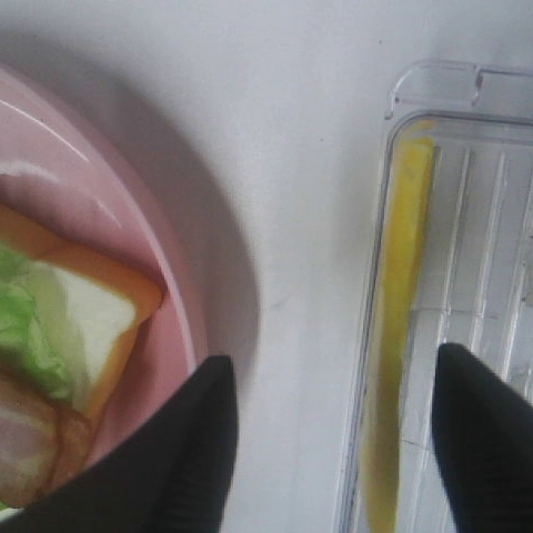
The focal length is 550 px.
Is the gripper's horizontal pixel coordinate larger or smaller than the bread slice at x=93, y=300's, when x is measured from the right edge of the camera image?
Smaller
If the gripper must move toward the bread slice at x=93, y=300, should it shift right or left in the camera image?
Left
